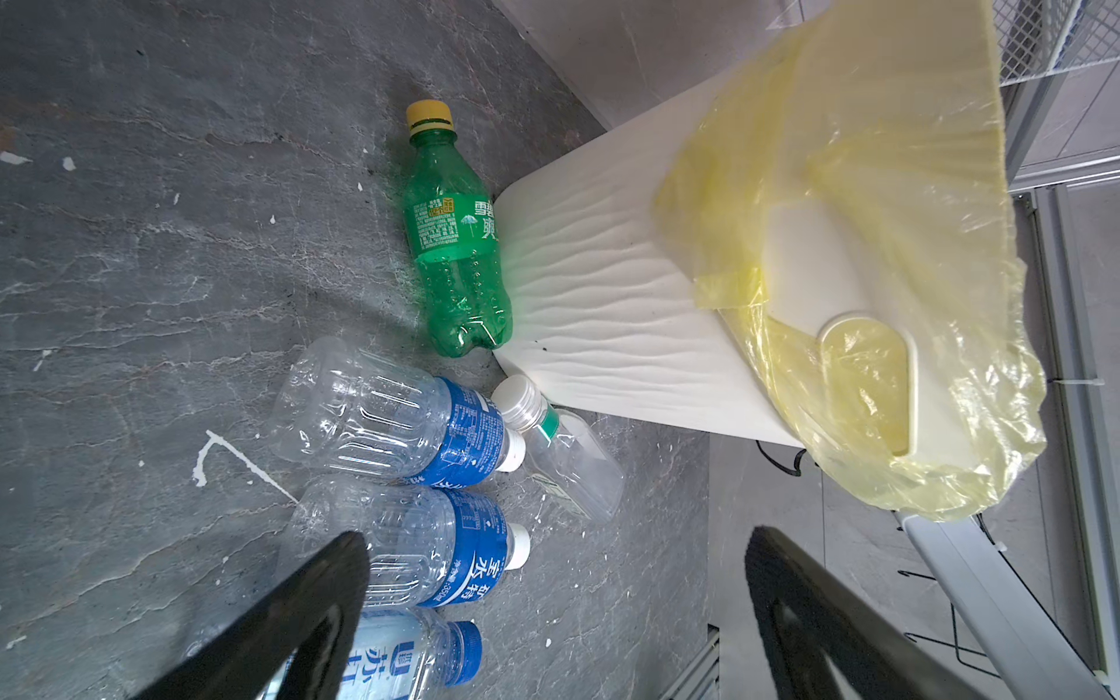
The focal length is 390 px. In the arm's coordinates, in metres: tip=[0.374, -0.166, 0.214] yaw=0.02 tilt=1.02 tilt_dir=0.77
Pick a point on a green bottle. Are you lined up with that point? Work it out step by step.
Green bottle: at (449, 210)
Going straight down, the gripper lands at: (279, 467)
Gap right in the picture ≈ 0.060 m
Gap up in the picture ≈ 0.147 m
Picture right, in the arm's axes = (cos(yaw), sin(yaw)) = (cos(0.02), sin(0.02)) = (1.000, 0.020)
Picture up, in the arm's axes = (-sin(yaw), cos(yaw)) = (-0.020, 1.000)
Move = gap right * picture right + gap up * picture up = 0.060 * (1.000, 0.020) + 0.147 * (-0.020, 1.000) = (0.057, 0.148) m
Goal = tip + move = (0.374, -0.166) + (0.057, 0.148) = (0.431, -0.018) m
Length of the move = sqrt(0.057^2 + 0.148^2) = 0.159 m
Lined up (within 0.02 m)? 0.159 >= 0.02, so no
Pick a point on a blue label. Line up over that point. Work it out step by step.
Blue label: at (476, 570)
Going straight down, the gripper lands at: (279, 467)
Gap right in the picture ≈ 0.093 m
Gap up in the picture ≈ -0.063 m
Picture right, in the arm's axes = (cos(yaw), sin(yaw)) = (cos(0.02), sin(0.02)) = (1.000, 0.020)
Picture up, in the arm's axes = (-sin(yaw), cos(yaw)) = (-0.020, 1.000)
Move = gap right * picture right + gap up * picture up = 0.093 * (1.000, 0.020) + (-0.063) * (-0.020, 1.000) = (0.094, -0.061) m
Goal = tip + move = (0.374, -0.166) + (0.094, -0.061) = (0.468, -0.227) m
Length of the move = sqrt(0.094^2 + (-0.061)^2) = 0.112 m
Lined up already (within 0.02 m)? 0.112 >= 0.02, so no
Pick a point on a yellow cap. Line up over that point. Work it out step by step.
Yellow cap: at (429, 115)
Going straight down, the gripper lands at: (279, 467)
Gap right in the picture ≈ 0.051 m
Gap up in the picture ≈ 0.210 m
Picture right, in the arm's axes = (cos(yaw), sin(yaw)) = (cos(0.02), sin(0.02)) = (1.000, 0.020)
Picture up, in the arm's axes = (-sin(yaw), cos(yaw)) = (-0.020, 1.000)
Move = gap right * picture right + gap up * picture up = 0.051 * (1.000, 0.020) + 0.210 * (-0.020, 1.000) = (0.047, 0.211) m
Goal = tip + move = (0.374, -0.166) + (0.047, 0.211) = (0.421, 0.045) m
Length of the move = sqrt(0.047^2 + 0.211^2) = 0.216 m
Lined up already (within 0.02 m)? 0.216 >= 0.02, so no
